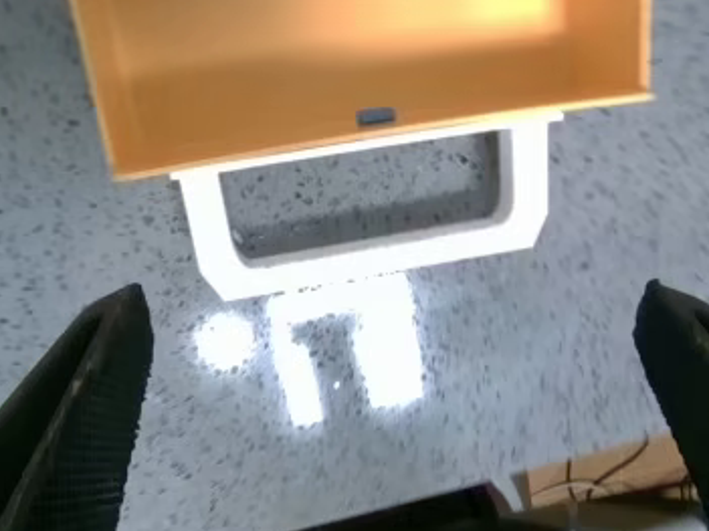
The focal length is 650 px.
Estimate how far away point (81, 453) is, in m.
0.086
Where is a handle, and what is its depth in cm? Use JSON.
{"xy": [241, 277], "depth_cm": 26.1}
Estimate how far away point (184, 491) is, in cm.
32.3
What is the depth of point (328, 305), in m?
0.306
